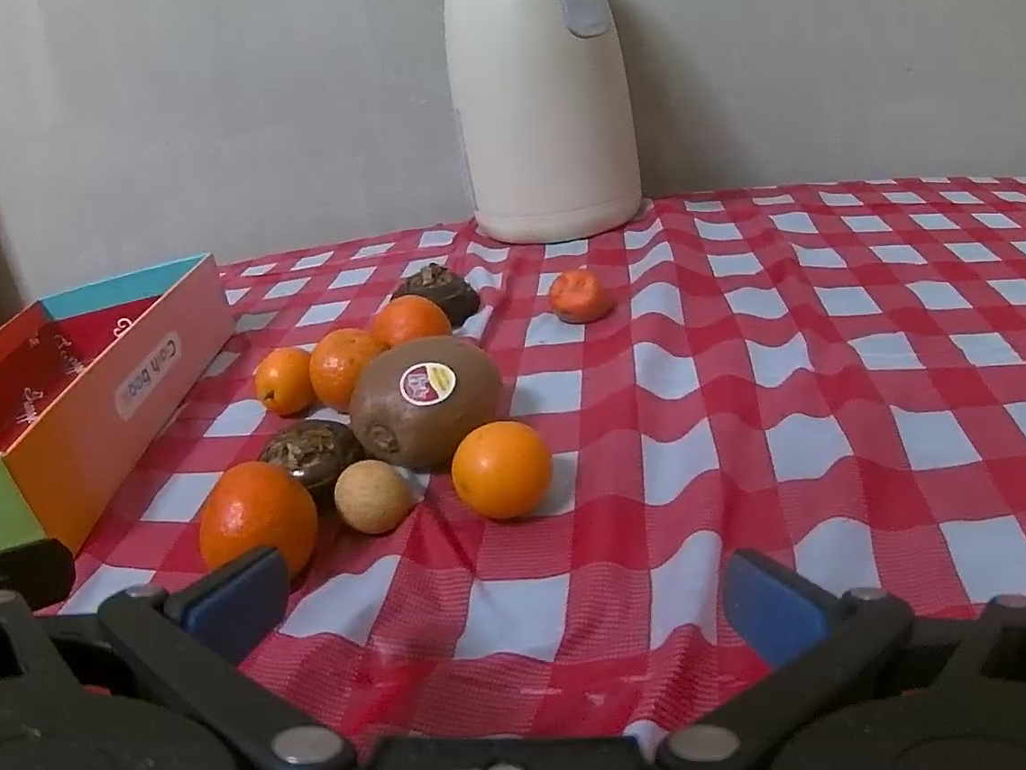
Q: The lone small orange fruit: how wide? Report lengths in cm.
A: 2.7
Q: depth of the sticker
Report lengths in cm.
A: 22.6
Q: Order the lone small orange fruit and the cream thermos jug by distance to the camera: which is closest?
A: lone small orange fruit
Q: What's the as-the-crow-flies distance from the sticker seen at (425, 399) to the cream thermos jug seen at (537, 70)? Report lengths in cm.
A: 26.6
